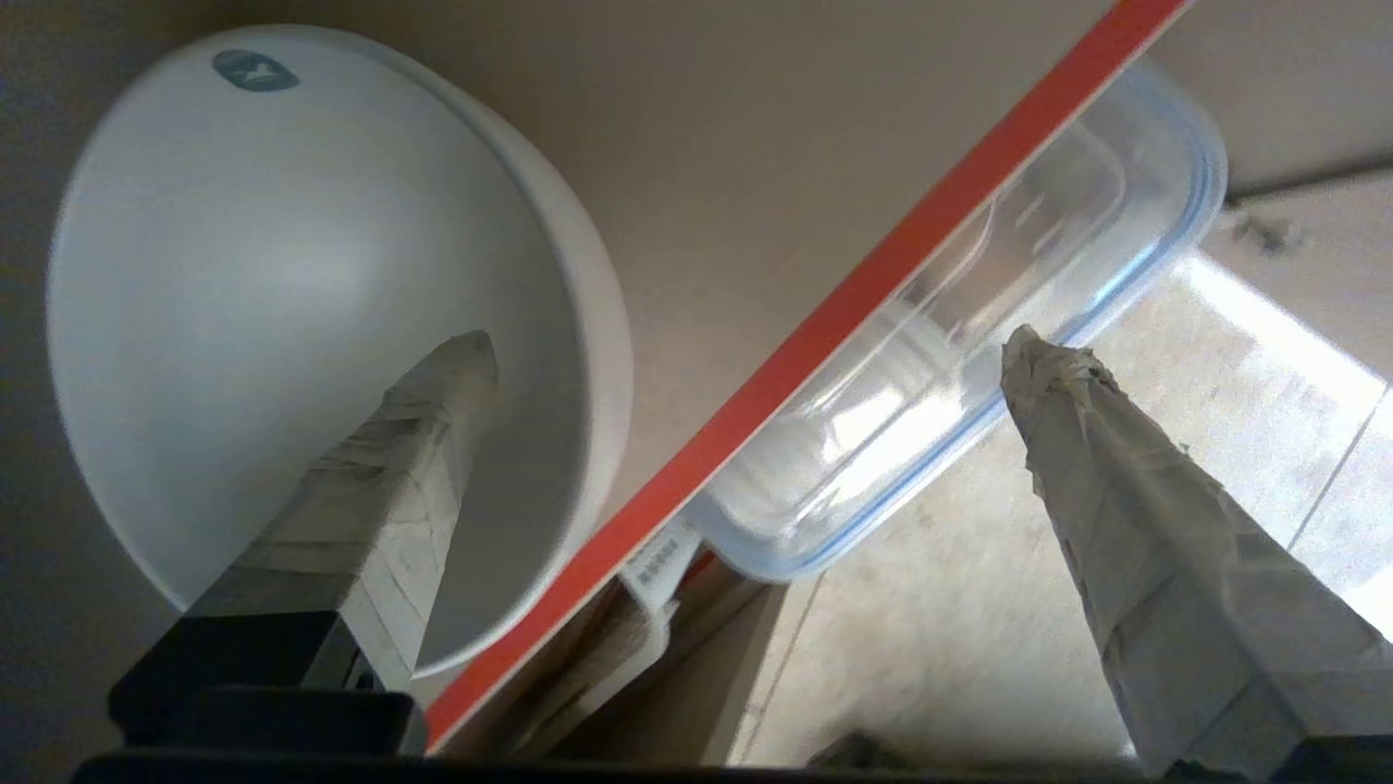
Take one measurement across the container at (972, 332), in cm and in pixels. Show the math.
Physical span ≈ 30.5 cm
Edges: (728, 561), (1204, 116)
Apparent span = √((1204 − 728)² + (561 − 116)²) = 652 px
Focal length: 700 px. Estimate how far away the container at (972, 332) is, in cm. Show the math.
Depth = focal length × physical span ÷ apparent span = 700 × 30.5 ÷ 652 = 32.7 cm
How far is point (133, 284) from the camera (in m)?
0.146
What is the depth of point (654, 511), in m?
0.178
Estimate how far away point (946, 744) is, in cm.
67.6
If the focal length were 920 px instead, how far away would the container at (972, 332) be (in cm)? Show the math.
Depth = focal length × physical span ÷ apparent span = 920 × 30.5 ÷ 652 = 43.0 cm
